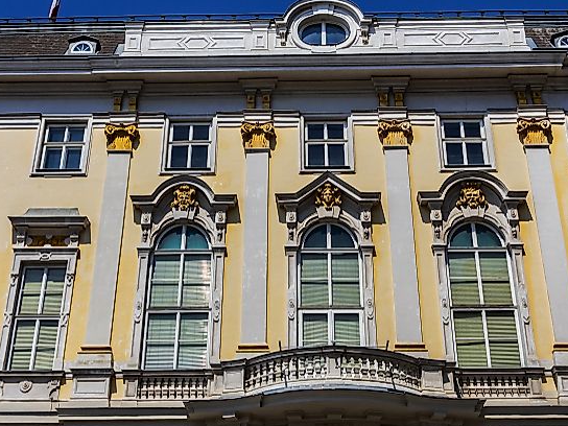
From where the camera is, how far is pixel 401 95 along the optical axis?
72.6 feet

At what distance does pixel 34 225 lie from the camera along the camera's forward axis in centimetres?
2030

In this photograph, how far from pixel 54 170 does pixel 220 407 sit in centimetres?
808

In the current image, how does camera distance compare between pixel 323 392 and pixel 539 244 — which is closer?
pixel 323 392

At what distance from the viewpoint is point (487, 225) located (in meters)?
20.3

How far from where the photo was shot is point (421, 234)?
20034mm

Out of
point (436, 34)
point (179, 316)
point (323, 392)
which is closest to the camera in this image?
point (323, 392)

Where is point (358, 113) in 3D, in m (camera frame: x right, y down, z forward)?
(1.94, -2.58, 22.06)

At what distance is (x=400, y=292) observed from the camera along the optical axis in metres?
19.0

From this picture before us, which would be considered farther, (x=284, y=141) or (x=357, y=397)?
(x=284, y=141)

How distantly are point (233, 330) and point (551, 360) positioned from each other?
7032 mm

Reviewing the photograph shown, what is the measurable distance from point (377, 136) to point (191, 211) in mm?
5096

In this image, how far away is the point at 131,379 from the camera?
18251 millimetres

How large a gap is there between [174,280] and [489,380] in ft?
24.6

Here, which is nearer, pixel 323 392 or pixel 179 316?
pixel 323 392

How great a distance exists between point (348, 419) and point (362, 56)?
32.4ft

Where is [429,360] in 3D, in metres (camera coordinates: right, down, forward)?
(3.06, 3.10, 17.49)

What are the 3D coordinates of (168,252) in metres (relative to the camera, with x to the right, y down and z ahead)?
(-2.73, 0.93, 20.21)

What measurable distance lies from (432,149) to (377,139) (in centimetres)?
143

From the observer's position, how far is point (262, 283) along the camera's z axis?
63.3 ft

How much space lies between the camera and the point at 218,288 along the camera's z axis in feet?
63.6

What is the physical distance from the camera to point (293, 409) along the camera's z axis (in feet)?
55.0

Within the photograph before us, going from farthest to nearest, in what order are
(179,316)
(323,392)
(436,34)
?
(436,34)
(179,316)
(323,392)
